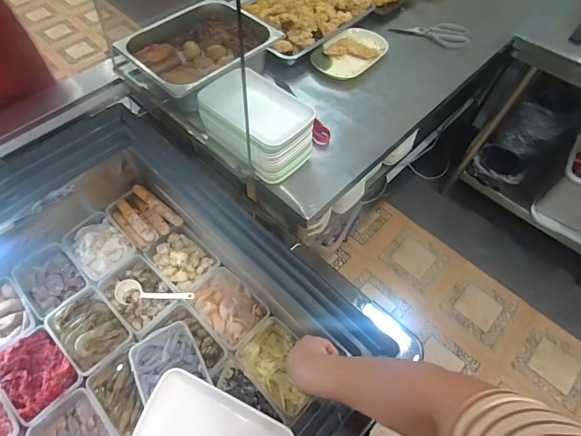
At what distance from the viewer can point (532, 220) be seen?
1419mm

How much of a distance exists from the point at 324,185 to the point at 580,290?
125.9 cm

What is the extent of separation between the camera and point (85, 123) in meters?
0.818

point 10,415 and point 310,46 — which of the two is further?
point 310,46

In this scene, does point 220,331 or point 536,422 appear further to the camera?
point 220,331

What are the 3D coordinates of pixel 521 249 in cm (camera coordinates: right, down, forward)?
(95.5, 13.0, 152.0)

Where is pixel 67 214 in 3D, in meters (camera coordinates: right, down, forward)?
(-0.563, -0.010, 0.857)

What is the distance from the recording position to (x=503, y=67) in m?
1.563

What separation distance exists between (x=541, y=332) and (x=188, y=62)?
147.9 cm

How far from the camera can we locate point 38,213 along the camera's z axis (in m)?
0.803

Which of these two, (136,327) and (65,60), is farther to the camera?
(65,60)

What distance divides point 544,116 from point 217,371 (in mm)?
1377

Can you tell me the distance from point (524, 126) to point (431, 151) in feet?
1.140

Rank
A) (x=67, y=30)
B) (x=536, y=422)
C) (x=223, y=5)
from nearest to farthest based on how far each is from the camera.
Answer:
(x=536, y=422) < (x=223, y=5) < (x=67, y=30)

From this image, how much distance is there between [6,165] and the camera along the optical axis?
0.756m

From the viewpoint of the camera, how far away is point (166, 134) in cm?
80.9

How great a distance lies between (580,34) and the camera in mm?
1044

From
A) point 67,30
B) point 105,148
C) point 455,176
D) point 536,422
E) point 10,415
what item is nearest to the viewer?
point 536,422

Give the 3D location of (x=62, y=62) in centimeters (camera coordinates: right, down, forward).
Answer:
(-134.2, -91.7, 199.8)

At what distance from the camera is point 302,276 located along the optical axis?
26.43 inches

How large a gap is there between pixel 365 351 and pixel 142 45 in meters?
0.834

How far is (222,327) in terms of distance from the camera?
803mm

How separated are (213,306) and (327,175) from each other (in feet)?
1.324
